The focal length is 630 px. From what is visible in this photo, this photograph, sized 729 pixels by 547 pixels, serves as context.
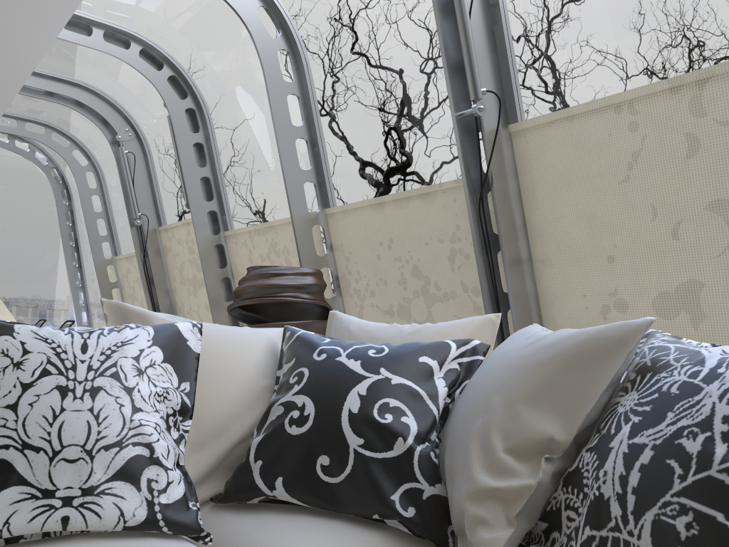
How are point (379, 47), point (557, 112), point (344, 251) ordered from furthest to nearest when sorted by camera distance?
point (344, 251) → point (379, 47) → point (557, 112)

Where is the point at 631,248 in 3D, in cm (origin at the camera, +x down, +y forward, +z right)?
(-11, 267, 113)

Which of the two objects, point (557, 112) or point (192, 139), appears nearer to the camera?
point (557, 112)

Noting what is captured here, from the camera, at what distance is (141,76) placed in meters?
5.75

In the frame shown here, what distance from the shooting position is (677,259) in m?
2.54

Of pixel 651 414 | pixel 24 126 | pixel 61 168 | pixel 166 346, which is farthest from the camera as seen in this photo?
pixel 61 168

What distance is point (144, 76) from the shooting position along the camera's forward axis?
5.19m

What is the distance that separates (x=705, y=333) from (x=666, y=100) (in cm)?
93

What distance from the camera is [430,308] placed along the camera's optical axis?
3699 millimetres

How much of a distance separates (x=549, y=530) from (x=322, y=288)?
2.26 meters

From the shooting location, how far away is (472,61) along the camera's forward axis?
2.86 meters

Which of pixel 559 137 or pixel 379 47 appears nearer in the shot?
pixel 559 137

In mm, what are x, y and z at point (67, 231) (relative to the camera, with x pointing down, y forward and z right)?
(-609, 9070, -4260)

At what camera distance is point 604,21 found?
2643mm

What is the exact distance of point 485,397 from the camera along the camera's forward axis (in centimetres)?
133

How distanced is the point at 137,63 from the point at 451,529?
191 inches

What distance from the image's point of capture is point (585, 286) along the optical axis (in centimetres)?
288

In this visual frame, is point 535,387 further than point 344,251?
No

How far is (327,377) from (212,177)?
4.31 meters

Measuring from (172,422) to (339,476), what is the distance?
391mm

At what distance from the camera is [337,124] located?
4.13m

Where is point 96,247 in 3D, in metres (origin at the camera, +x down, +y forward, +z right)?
(-0.32, 7.83, -3.32)

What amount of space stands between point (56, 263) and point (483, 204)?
8.04m
